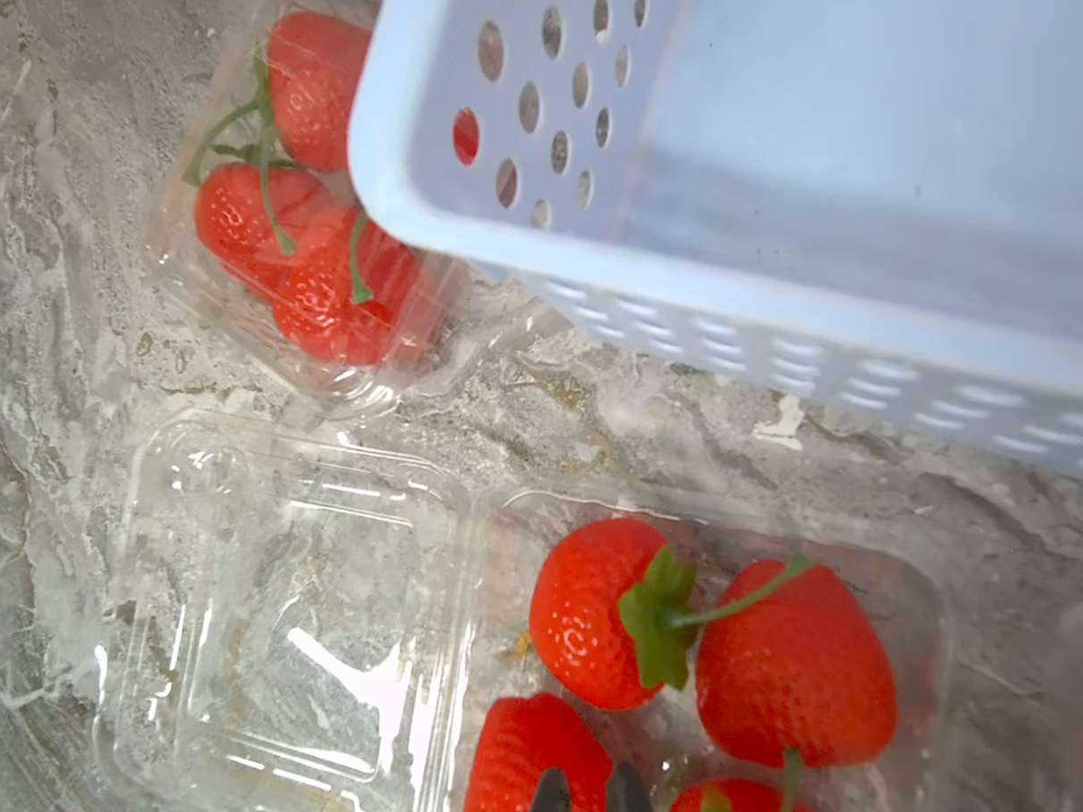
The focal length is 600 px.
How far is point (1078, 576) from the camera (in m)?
0.130
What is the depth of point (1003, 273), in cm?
14.0
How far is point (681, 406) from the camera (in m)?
0.160
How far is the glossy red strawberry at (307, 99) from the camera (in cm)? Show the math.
Physical size ≈ 3.9 cm
Edges: (296, 160), (323, 14)
Size in the image = sqrt((323 - 296)^2 + (160 - 14)^2) = 148 px
Depth = focal length * physical size / size in the image = 600 * 3.9 / 148 = 15.8 cm
